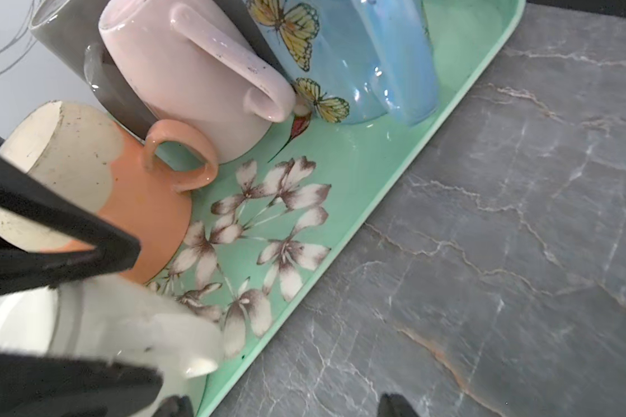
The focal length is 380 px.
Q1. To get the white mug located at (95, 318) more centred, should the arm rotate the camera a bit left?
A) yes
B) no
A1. A

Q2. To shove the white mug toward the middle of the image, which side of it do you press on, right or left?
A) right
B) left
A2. B

